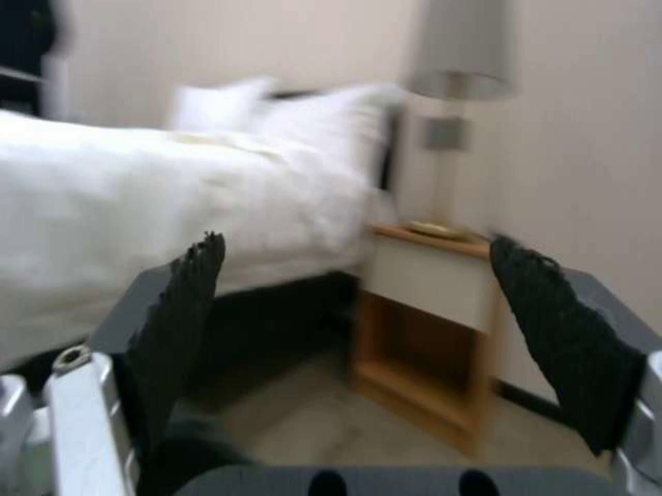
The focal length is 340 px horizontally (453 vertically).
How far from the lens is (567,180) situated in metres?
1.097

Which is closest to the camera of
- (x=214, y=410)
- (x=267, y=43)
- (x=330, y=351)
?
(x=214, y=410)

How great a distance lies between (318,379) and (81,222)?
85.8 centimetres

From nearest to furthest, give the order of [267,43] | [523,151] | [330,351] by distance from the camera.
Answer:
[523,151] → [330,351] → [267,43]

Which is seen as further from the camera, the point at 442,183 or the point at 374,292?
the point at 442,183

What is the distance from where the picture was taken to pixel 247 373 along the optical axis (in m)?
1.141

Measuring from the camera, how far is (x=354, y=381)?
3.752ft

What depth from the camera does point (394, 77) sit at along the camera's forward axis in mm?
1398

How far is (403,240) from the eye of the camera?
3.271ft

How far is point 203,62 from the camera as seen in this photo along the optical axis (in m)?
2.012

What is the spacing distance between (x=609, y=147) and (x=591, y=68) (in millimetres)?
197

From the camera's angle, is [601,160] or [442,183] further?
[442,183]

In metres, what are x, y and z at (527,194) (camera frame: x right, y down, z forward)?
(0.685, -0.147, 1.165)

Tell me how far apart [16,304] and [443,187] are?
1.240 m

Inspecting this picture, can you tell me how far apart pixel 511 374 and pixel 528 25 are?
91.5 cm

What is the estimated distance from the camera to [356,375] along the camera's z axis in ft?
3.702

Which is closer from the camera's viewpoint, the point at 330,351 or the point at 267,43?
the point at 330,351

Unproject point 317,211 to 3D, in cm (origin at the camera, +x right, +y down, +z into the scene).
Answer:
(-3.9, -7.6, 87.9)

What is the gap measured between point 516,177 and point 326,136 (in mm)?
694

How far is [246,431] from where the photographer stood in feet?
2.938

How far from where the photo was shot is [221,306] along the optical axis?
0.727 metres

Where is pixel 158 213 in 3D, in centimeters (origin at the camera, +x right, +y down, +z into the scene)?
(-28.5, -4.6, 54.4)

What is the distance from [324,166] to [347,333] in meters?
0.788
